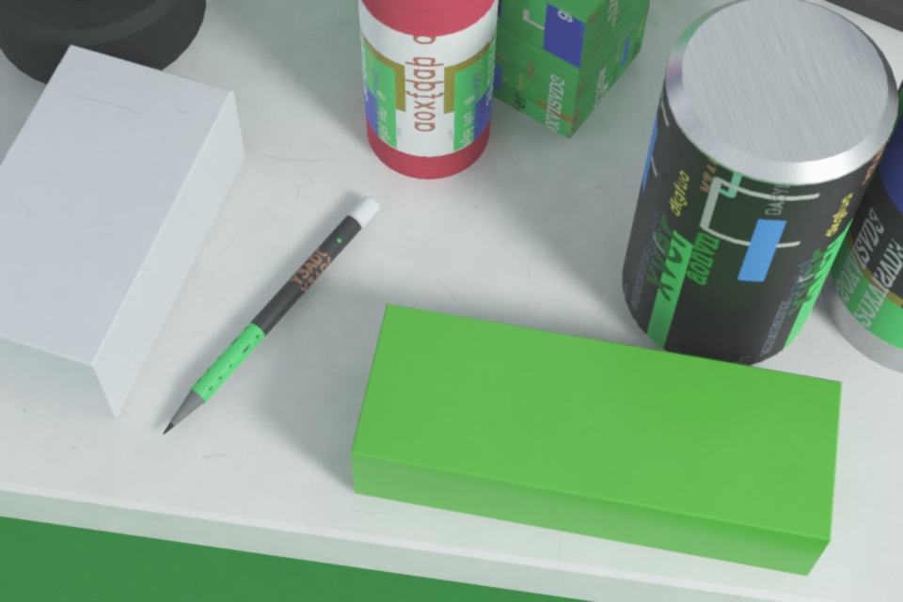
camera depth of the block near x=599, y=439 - 47.4 centimeters
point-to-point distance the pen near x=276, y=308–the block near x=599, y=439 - 12.4 centimeters
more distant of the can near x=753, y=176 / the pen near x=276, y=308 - the pen
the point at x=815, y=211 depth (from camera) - 43.5 centimeters
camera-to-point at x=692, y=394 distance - 48.1 centimeters
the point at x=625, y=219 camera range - 55.3 centimeters
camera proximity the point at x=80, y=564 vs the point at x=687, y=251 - the point at x=687, y=251
